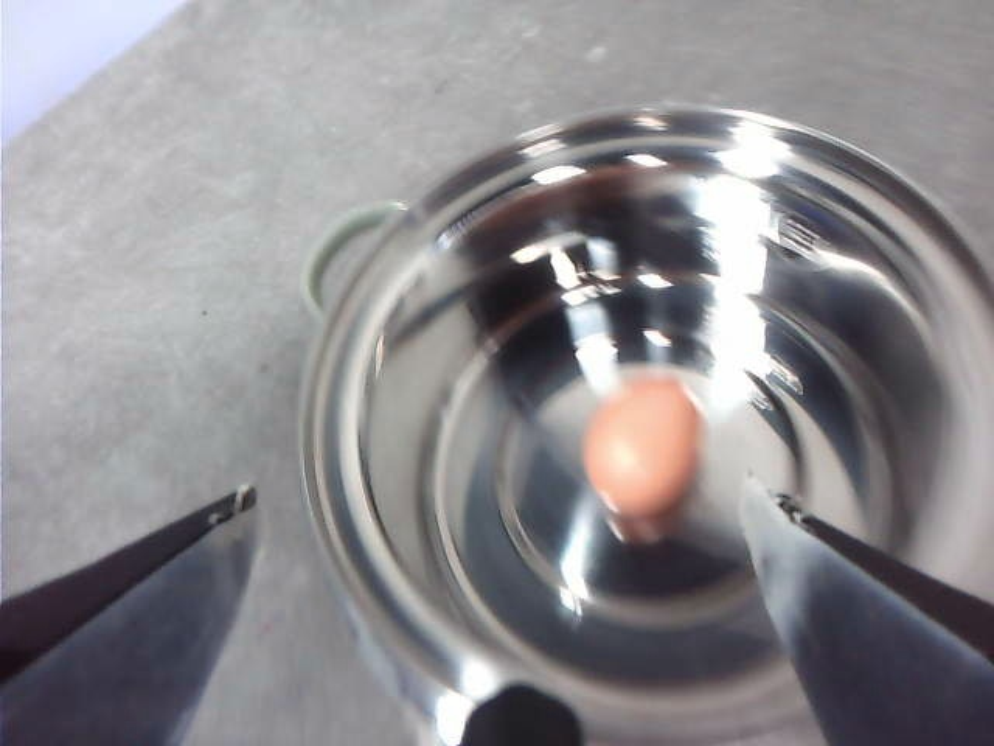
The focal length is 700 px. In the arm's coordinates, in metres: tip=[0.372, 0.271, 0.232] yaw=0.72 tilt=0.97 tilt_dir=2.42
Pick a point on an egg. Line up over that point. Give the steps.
Egg: at (642, 445)
Spot straight below the gripper: (588, 699)
Gap right in the image: about 0.032 m
Gap up in the image: about 0.074 m
Image right, in the arm's axes = (cos(yaw), sin(yaw)) = (cos(0.72), sin(0.72)) = (0.752, 0.659)
Image up, in the arm's axes = (-sin(yaw), cos(yaw)) = (-0.659, 0.752)
Move = gap right * image right + gap up * image up = 0.032 * (0.752, 0.659) + 0.074 * (-0.659, 0.752) = (-0.025, 0.077) m
Target = tip + move = (0.372, 0.271) + (-0.025, 0.077) = (0.347, 0.348) m
Length of the move = sqrt((-0.025)^2 + 0.077^2) = 0.081 m
Lined up already (within 0.02 m)? 0.081 >= 0.02, so no
